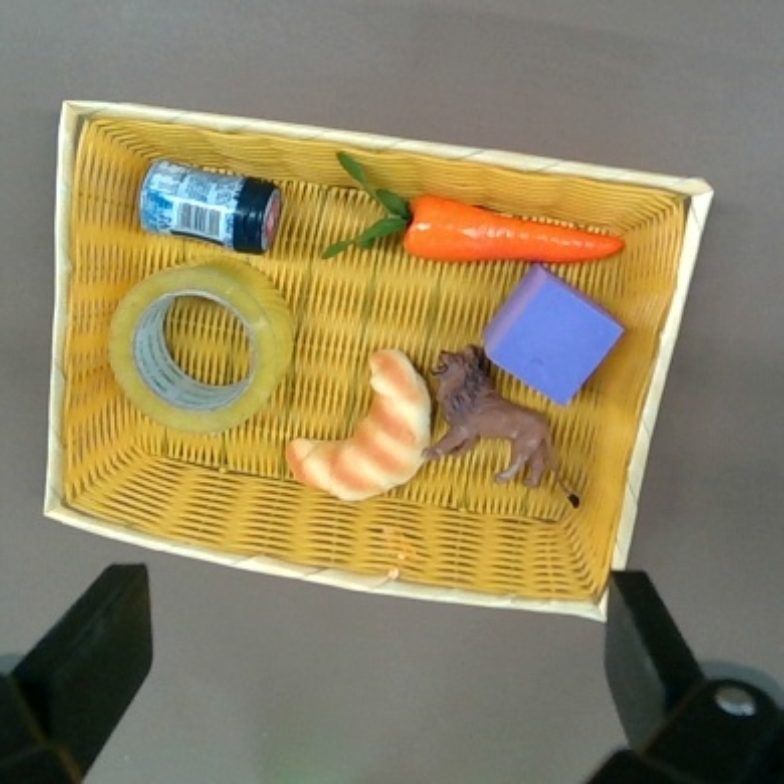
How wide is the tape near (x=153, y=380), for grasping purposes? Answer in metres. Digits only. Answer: 0.114
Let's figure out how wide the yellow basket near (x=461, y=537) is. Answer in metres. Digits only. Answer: 0.382
